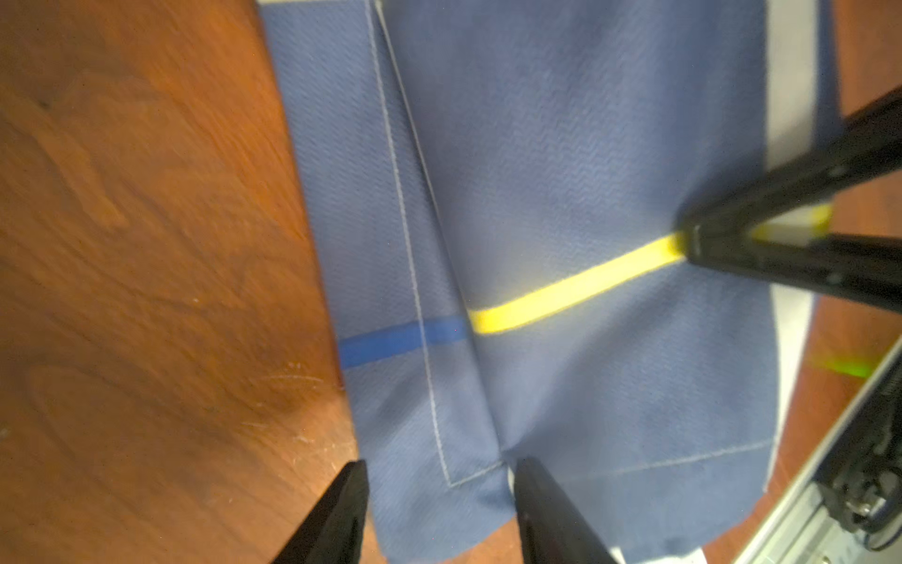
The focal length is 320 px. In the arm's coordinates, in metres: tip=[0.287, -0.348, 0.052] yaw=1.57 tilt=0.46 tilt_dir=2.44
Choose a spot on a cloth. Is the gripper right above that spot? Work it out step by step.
Cloth: pixel (590, 112)
Going straight down, the gripper lands at: (423, 413)
Error right in the picture ~ 0.034 m
Error up in the picture ~ 0.092 m
Picture right, in the arm's axes = (cos(yaw), sin(yaw)) = (cos(1.57), sin(1.57)) = (0.001, 1.000)
Picture up, in the arm's axes = (-sin(yaw), cos(yaw)) = (-1.000, 0.001)
Move = error right * picture right + error up * picture up = 0.034 * (0.001, 1.000) + 0.092 * (-1.000, 0.001) = (-0.092, 0.034) m
Goal = tip + move = (0.287, -0.348) + (-0.092, 0.034) = (0.195, -0.314) m
Length of the move = sqrt((-0.092)**2 + 0.034**2) = 0.098 m
Lined up (within 0.02 m)? 0.098 >= 0.02, so no
